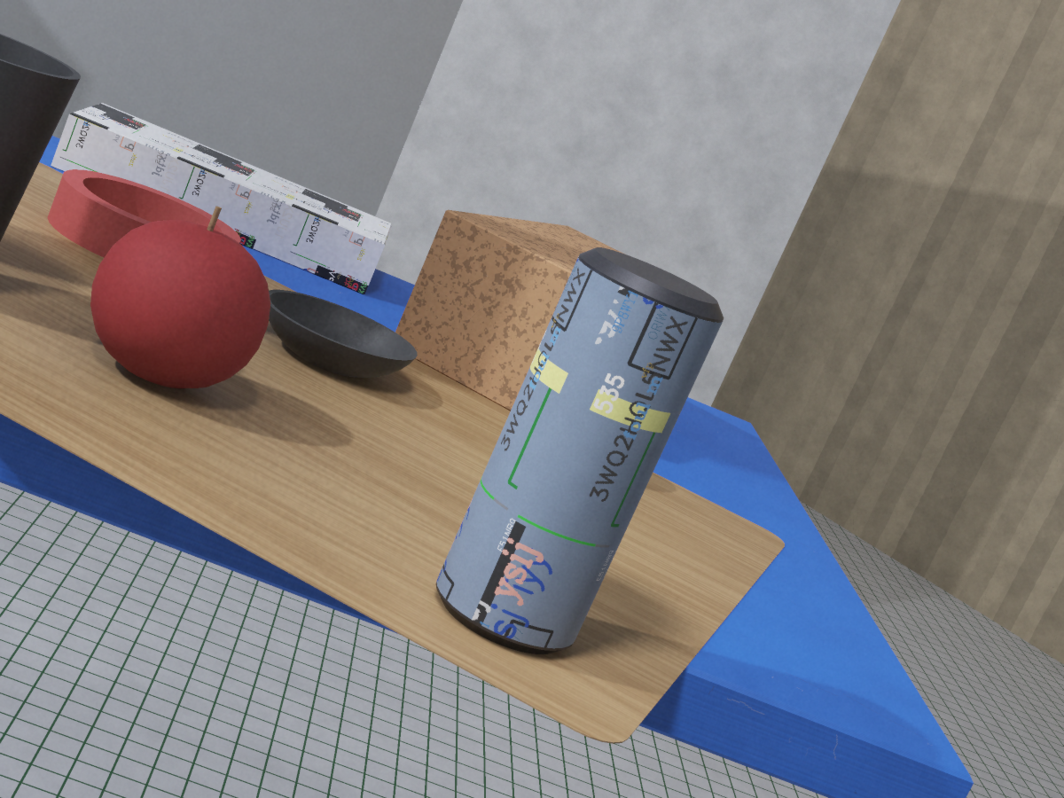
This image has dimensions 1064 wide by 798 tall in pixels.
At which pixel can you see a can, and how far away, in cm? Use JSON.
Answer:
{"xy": [577, 451], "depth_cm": 53.6}

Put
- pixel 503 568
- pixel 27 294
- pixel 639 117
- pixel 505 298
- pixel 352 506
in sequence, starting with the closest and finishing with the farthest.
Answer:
pixel 503 568 → pixel 352 506 → pixel 27 294 → pixel 505 298 → pixel 639 117

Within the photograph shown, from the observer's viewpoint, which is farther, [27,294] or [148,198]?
[148,198]

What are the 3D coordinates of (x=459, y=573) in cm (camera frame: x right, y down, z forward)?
(-2.5, 5.9, 55.7)

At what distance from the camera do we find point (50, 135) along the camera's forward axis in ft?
2.188

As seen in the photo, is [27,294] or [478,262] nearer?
[27,294]

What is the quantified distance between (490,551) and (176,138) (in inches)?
22.37

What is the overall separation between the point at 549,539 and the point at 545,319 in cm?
32.9

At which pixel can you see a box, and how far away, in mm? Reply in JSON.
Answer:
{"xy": [234, 187], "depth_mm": 977}

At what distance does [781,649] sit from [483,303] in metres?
0.279

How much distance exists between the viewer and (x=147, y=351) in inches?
25.14

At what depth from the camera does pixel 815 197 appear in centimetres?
455.9

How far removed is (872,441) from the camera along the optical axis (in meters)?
4.383

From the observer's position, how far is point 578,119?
2624 millimetres

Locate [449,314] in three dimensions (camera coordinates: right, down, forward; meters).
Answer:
(-0.045, -0.046, 0.883)

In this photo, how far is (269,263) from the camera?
3.183 ft

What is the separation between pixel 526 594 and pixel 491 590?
1.2 centimetres

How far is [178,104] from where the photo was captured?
149.37 inches

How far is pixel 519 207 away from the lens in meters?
2.657
